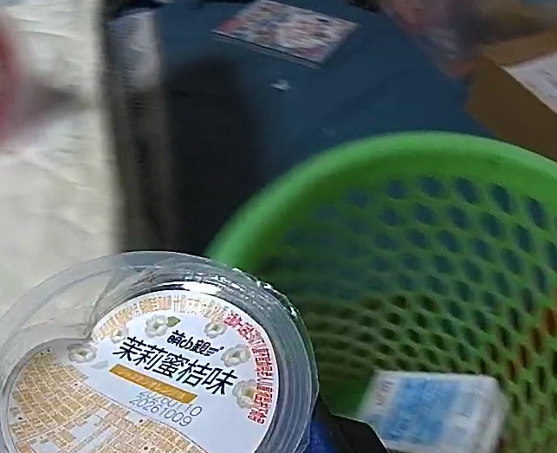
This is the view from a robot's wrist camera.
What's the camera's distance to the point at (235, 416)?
0.097 m
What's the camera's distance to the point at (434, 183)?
0.303 m
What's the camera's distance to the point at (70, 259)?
0.183 m
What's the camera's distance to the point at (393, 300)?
0.367 m
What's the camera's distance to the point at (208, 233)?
0.613 m
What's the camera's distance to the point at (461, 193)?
0.306 m
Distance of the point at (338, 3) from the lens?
1.003 m
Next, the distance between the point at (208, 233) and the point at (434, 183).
0.357 m
